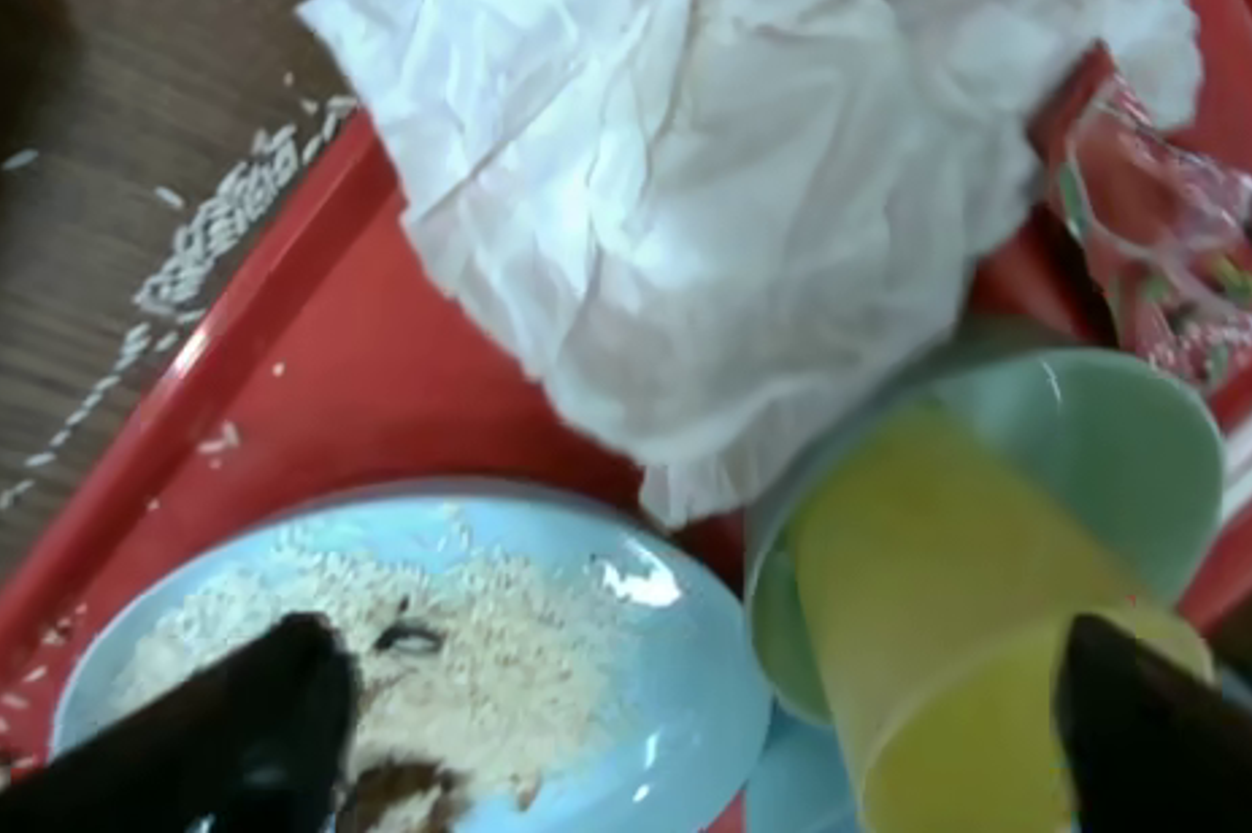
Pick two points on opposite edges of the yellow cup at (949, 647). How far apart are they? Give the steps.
True size ~ 6.4 cm
Endpoints: (846, 756), (1071, 519)
Apparent size = sqrt((1071 - 846)**2 + (756 - 519)**2) = 327 px
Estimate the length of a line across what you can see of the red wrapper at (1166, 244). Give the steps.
True size ~ 4.5 cm
Endpoints: (1112, 318), (1226, 166)
Apparent size = sqrt((1226 - 1112)**2 + (318 - 166)**2) = 190 px
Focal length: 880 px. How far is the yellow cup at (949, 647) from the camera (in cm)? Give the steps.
Distance from the camera = focal length * true size / apparent size = 880 * 6.4 / 327 = 17.2 cm
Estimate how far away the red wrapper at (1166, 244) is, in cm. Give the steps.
Distance from the camera = focal length * true size / apparent size = 880 * 4.5 / 190 = 20.8 cm
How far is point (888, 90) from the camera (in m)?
0.157
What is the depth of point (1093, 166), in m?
0.181
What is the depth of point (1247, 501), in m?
0.281
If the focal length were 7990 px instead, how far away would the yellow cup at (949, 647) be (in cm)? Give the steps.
Distance from the camera = focal length * true size / apparent size = 7990 * 6.4 / 327 = 156.4 cm
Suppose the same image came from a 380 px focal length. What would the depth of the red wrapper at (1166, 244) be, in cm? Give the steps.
Distance from the camera = focal length * true size / apparent size = 380 * 4.5 / 190 = 9.0 cm
